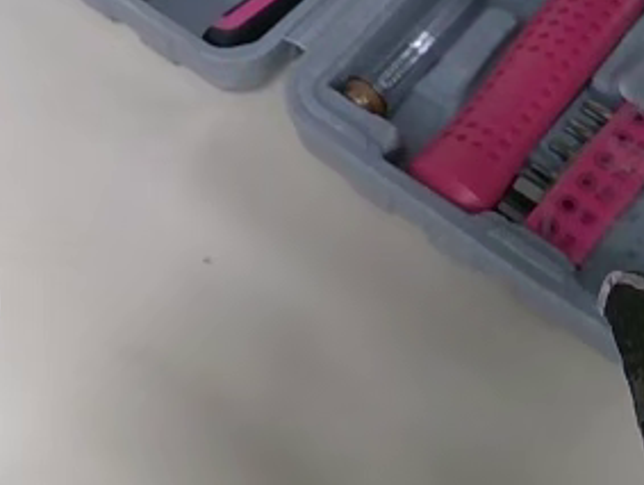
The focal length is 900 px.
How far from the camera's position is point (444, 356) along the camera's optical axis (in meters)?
0.22

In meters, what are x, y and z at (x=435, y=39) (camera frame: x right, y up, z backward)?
(0.031, 0.056, -0.251)

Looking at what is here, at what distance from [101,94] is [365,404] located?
0.376 feet

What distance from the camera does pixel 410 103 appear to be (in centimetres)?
24.3

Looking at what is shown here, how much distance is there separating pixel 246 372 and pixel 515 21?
0.12 meters

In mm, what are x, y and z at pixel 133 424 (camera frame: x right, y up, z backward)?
(-45, -44, -213)

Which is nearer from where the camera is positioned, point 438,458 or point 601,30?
point 438,458

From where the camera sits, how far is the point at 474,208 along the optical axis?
0.23 metres

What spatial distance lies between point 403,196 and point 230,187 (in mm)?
47

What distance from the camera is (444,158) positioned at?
227mm

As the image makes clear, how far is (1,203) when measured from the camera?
0.24 metres

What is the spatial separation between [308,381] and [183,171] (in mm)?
67

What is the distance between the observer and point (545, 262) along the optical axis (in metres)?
0.21

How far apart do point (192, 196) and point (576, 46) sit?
0.11 m

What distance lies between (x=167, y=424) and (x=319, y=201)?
0.231 ft

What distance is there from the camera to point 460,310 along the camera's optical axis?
0.23m

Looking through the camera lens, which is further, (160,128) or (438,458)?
(160,128)

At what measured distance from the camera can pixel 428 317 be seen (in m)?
0.23

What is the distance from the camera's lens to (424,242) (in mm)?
234

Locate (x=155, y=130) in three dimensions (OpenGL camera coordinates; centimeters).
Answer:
(-4.6, 3.1, -24.7)
